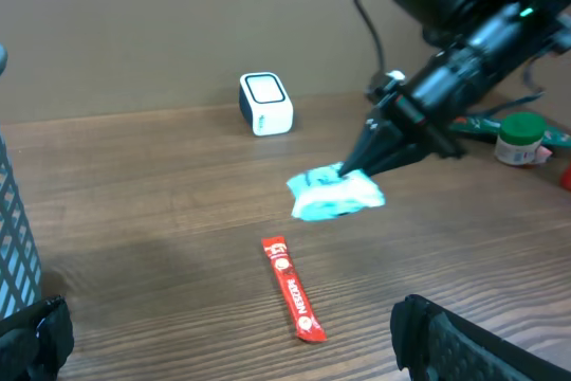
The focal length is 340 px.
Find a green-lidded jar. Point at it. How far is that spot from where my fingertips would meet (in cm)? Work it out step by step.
Where the fingertips would meet: at (234, 313), depth ~ 9.5 cm
Green-lidded jar: at (523, 126), depth ~ 65.4 cm
Forward = object depth - fingertip depth = 65.4 - 9.5 = 55.9 cm
Right of the fingertips ~ 55.2 cm
Down from the fingertips ~ -15.9 cm
Total distance = sqrt(forward**2 + right**2 + down**2) = sqrt(55.9**2 + 55.2**2 + (-15.9)**2) = 80.2 cm
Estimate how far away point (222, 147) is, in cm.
66.7
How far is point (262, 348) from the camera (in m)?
0.377
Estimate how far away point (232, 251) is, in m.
0.478
